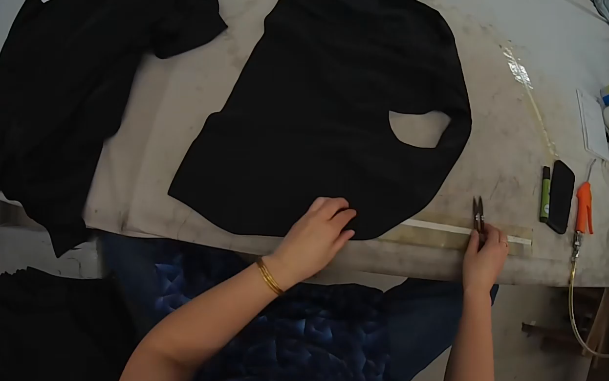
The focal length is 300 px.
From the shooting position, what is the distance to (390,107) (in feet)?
1.620

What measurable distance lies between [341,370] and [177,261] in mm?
335

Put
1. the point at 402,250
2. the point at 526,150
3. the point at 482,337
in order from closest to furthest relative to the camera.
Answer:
the point at 482,337
the point at 402,250
the point at 526,150

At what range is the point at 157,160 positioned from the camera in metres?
0.452

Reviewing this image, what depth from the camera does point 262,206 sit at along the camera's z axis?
1.546ft

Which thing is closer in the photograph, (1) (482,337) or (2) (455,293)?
(1) (482,337)

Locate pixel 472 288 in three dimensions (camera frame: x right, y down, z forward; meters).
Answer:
(0.255, 0.150, 0.391)

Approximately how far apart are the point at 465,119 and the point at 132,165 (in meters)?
0.595

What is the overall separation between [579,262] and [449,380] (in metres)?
0.470

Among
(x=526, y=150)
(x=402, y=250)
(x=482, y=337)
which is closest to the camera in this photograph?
(x=482, y=337)

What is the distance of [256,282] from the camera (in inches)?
14.00

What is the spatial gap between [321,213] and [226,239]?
0.153m

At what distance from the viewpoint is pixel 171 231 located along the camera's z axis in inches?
17.30

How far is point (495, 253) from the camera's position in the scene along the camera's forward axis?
1.324 ft

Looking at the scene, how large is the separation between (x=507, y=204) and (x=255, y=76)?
0.532m

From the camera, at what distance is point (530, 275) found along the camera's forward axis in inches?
18.64

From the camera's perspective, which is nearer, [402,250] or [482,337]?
[482,337]

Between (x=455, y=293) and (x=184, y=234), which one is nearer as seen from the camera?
(x=184, y=234)

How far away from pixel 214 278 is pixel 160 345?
0.781 ft

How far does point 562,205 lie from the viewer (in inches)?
19.16

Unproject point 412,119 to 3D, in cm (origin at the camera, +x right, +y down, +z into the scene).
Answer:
(19.0, -12.9, 50.2)

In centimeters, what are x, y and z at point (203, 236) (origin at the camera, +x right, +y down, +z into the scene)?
(-15.7, 6.9, 44.5)

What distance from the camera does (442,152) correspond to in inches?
19.17
